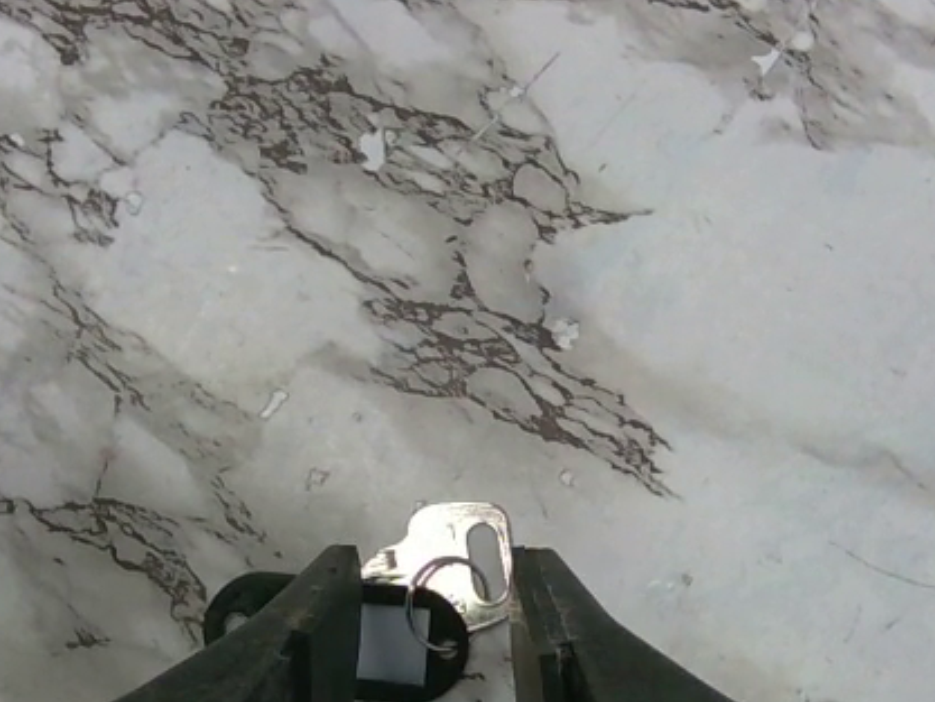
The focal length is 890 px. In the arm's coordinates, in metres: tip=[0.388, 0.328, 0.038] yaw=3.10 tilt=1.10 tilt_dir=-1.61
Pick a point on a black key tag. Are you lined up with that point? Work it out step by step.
Black key tag: pixel (404, 673)
Where the gripper would land if lowered vertically: (437, 572)
Error right in the picture ≈ -0.006 m
Error up in the picture ≈ -0.018 m
Picture right, in the arm's axes = (cos(yaw), sin(yaw)) = (cos(3.10), sin(3.10)) = (-0.999, 0.042)
Picture up, in the arm's axes = (-sin(yaw), cos(yaw)) = (-0.042, -0.999)
Move = error right × picture right + error up × picture up = -0.006 × (-0.999, 0.042) + (-0.018) × (-0.042, -0.999) = (0.007, 0.018) m
Goal = tip + move = (0.388, 0.328) + (0.007, 0.018) = (0.395, 0.346) m
Length of the move = √(0.007² + 0.018²) = 0.019 m
Lined up (within 0.02 m)? 0.019 < 0.02, so yes
